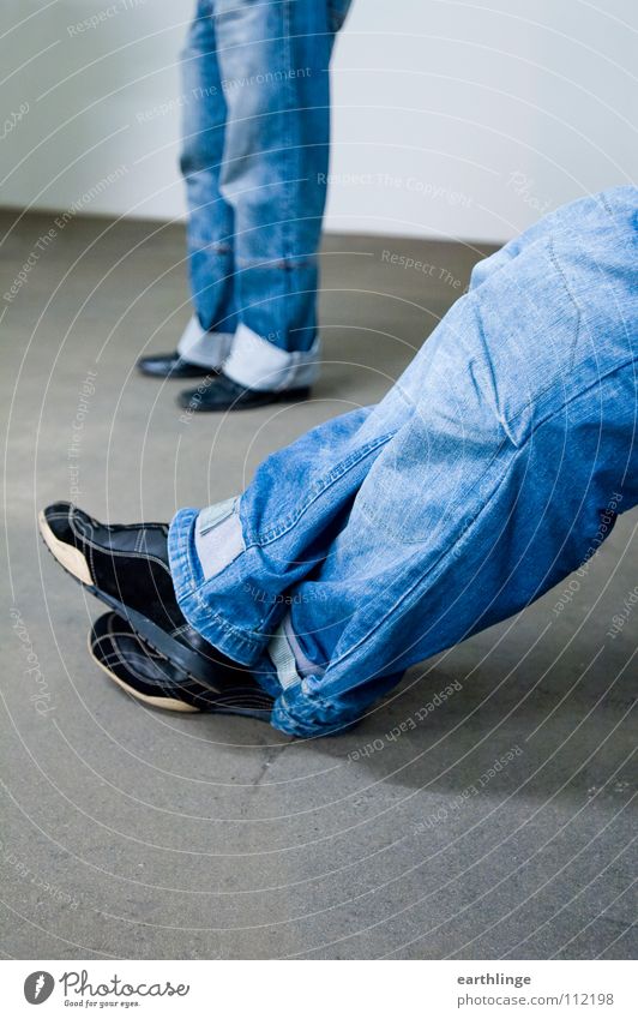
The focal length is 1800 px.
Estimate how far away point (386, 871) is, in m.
1.630
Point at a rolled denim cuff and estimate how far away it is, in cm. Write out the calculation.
Pixel: (198, 594)
Edges: (172, 520), (241, 664)
Span in pixels = √((241 - 172)² + (664 - 520)²) = 160 px
Physical span ≈ 15.8 cm
Distance from the camera = focal length × physical span / span in pixels = 1800 × 15.8 / 160 = 177.8 cm
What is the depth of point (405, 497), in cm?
168.3
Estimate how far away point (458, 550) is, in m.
1.658
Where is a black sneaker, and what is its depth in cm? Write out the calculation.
Pixel: (131, 582)
Edges: (54, 503), (217, 669)
Span in pixels = √((217 - 54)² + (669 - 503)²) = 233 px
Physical span ≈ 24.0 cm
Distance from the camera = focal length × physical span / span in pixels = 1800 × 24.0 / 233 = 185.4 cm
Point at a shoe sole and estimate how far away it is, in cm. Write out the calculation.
Pixel: (127, 613)
Edges: (38, 522), (216, 690)
Span in pixels = √((216 - 38)² + (690 - 522)²) = 245 px
Physical span ≈ 24.8 cm
Distance from the camera = focal length × physical span / span in pixels = 1800 × 24.8 / 245 = 182.2 cm
